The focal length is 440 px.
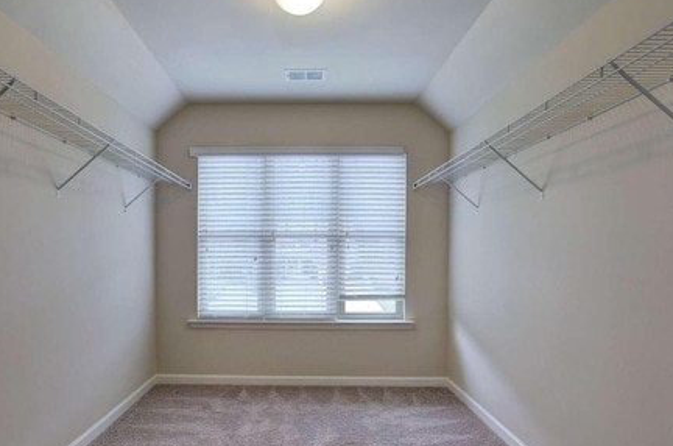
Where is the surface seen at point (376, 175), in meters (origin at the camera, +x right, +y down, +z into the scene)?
(0.33, -0.40, 3.97)

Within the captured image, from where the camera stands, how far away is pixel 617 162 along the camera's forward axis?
76.8 inches

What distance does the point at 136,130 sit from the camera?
332 cm

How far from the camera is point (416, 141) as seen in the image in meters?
3.99

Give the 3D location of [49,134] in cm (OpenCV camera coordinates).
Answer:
(-147, -45, 215)

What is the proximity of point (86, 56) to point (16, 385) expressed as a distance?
1749 mm

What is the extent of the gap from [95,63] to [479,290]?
9.56 feet

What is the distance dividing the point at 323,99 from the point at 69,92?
1.98 metres

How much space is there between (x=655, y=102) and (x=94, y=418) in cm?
311

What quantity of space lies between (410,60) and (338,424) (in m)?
2.50

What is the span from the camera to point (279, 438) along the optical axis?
104 inches

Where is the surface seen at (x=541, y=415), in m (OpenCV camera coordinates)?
(1.07, 1.03, 2.38)

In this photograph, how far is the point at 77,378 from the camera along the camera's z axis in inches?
91.9

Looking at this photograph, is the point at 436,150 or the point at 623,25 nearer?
the point at 623,25

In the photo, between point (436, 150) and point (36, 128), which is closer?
point (36, 128)

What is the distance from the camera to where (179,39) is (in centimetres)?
268

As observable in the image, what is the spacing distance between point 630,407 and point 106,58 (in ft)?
10.1

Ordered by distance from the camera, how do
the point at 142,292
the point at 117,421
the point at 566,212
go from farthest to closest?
1. the point at 142,292
2. the point at 117,421
3. the point at 566,212

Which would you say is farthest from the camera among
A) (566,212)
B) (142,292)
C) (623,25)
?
(142,292)

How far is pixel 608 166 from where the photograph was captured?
78.9 inches

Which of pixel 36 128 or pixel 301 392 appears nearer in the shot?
pixel 36 128

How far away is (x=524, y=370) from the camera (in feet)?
8.48

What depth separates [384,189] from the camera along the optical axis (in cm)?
397
